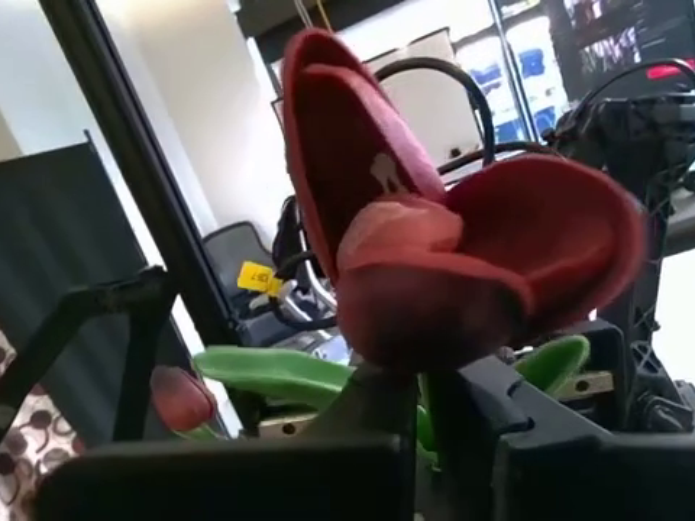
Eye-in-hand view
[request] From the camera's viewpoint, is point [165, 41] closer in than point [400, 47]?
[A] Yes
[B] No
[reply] [B]
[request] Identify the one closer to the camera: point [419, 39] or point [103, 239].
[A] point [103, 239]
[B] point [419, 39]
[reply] [A]
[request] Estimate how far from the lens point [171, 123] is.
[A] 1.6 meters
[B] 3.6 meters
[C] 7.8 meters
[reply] [B]
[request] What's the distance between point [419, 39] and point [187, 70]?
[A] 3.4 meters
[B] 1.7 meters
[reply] [B]
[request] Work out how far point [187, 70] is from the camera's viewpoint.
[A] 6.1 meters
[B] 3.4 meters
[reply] [B]
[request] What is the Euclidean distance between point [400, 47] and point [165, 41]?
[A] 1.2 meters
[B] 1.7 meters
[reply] [B]
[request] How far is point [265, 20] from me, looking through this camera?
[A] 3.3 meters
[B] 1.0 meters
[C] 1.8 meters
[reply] [A]
